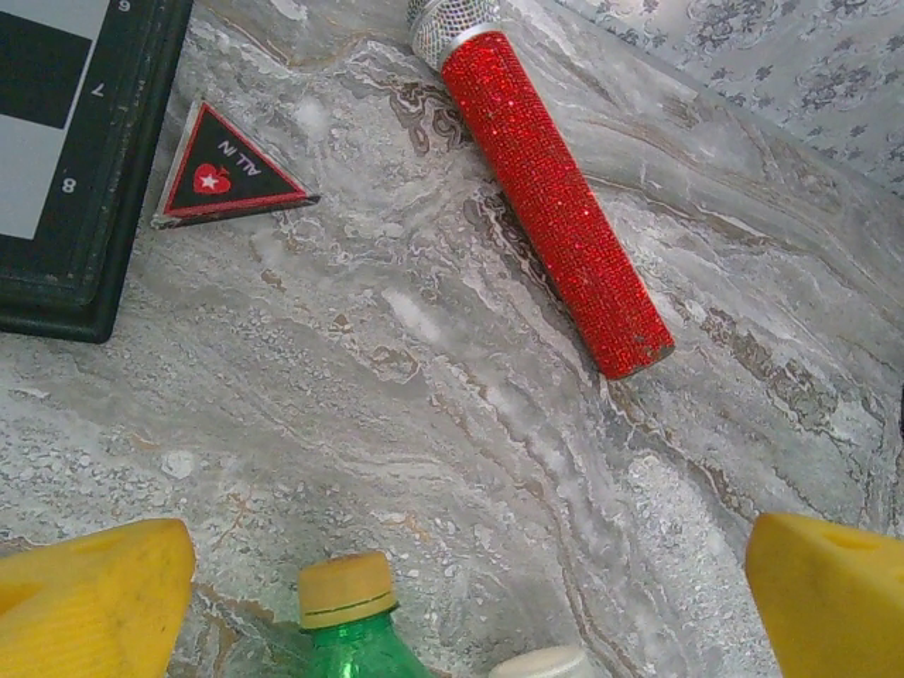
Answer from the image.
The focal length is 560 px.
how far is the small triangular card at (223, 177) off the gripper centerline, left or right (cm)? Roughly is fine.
left 10
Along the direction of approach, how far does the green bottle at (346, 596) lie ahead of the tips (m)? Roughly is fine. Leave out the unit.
0.05
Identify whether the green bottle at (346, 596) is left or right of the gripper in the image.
left
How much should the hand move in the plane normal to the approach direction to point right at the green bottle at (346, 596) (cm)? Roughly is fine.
left 4, then down 7
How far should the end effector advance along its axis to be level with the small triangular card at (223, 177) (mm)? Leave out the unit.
171
